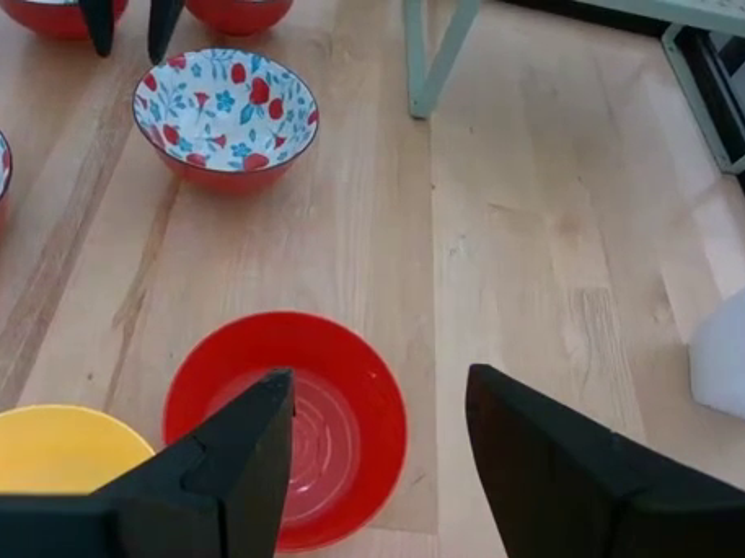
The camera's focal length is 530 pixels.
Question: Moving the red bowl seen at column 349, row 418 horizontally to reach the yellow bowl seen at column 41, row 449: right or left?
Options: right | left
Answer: left

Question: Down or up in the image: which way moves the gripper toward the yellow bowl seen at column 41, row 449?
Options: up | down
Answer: down

